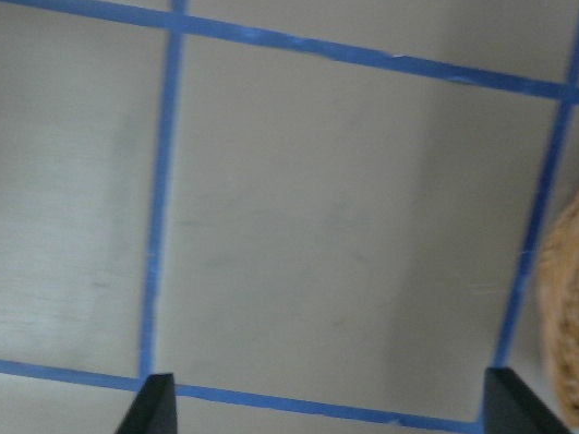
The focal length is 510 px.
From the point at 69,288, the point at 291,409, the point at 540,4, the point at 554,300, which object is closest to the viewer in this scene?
the point at 554,300

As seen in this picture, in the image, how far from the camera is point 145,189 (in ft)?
1.025

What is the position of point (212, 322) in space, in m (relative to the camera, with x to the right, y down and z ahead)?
(-0.051, 0.069, 0.337)

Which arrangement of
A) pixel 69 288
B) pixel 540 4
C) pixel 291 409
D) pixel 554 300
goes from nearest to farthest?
pixel 554 300
pixel 540 4
pixel 69 288
pixel 291 409

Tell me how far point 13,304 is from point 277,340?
0.173 metres

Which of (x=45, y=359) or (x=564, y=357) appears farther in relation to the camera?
(x=45, y=359)

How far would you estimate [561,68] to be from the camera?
0.982ft

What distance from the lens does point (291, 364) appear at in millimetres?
347

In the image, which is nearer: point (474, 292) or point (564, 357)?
point (564, 357)

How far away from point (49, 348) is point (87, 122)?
154mm

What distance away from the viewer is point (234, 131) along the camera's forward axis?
30.4cm

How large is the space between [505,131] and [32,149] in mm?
287

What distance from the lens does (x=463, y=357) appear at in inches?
13.71

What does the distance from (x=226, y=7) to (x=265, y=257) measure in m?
0.153

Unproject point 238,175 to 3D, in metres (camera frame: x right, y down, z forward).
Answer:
(-0.032, -0.026, 0.312)

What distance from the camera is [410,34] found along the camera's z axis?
29.2 cm

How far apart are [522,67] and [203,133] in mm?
195

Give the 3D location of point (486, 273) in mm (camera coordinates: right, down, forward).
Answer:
(129, 37, 332)

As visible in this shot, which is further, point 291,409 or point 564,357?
point 291,409

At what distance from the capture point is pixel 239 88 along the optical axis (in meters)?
0.298

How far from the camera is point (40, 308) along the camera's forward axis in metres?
0.332

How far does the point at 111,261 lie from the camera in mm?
324

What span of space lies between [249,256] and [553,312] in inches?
6.92
